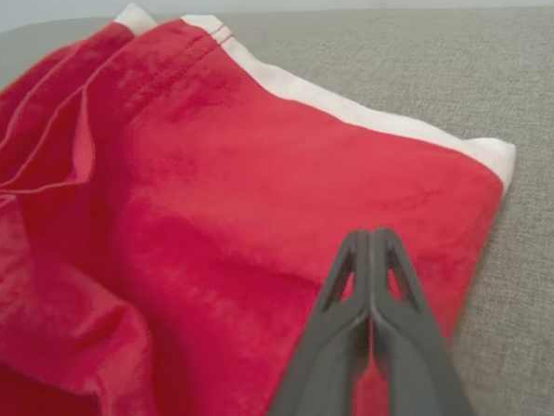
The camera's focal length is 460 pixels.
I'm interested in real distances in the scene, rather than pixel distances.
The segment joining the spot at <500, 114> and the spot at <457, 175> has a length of 6.8 cm.
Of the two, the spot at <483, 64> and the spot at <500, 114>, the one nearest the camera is the spot at <500, 114>.
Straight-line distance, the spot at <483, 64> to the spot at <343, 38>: 11.7 cm.
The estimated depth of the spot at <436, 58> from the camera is 27.2 cm.
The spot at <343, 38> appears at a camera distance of 33.4 cm.
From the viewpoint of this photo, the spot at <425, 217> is 15.7 cm away.
